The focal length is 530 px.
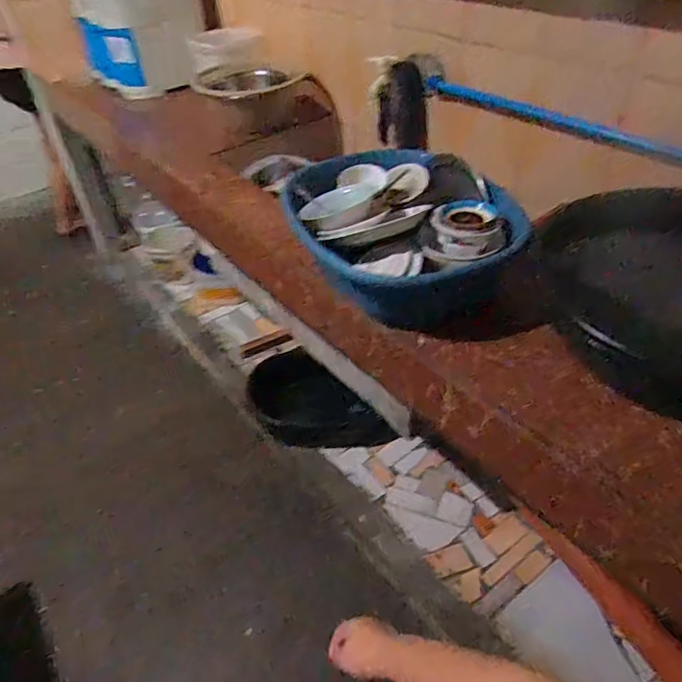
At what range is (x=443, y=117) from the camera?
127.8 centimetres

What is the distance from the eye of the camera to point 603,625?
1129 millimetres

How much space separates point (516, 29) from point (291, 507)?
4.549 feet

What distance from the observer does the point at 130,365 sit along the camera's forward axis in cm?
210.5

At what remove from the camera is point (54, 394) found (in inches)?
79.19

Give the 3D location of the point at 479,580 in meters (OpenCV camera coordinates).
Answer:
(0.347, 0.600, 1.327)

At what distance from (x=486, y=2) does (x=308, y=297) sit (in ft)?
2.44

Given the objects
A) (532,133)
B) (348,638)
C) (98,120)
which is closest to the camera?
(348,638)

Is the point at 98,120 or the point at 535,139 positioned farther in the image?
the point at 98,120

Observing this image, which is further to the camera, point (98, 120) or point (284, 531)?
point (98, 120)

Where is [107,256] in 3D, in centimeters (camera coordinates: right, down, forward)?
(-100.5, -36.5, 228.1)

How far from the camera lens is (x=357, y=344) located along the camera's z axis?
0.95 meters

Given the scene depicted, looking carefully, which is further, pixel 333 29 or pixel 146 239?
pixel 146 239

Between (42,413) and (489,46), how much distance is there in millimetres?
1870

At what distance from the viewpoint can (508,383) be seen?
78.6cm

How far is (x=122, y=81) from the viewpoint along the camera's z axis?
1829mm

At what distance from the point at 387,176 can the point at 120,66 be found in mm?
1299

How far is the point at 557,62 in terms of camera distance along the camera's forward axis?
1062 millimetres

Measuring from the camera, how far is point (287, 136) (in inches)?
64.03

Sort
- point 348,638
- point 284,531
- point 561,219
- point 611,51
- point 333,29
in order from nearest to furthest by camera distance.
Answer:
point 348,638, point 561,219, point 611,51, point 333,29, point 284,531

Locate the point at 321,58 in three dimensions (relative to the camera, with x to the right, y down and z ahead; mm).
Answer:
(-55, -805, 1510)

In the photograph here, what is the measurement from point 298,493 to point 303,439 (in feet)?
0.59

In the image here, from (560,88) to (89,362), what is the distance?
6.045 feet
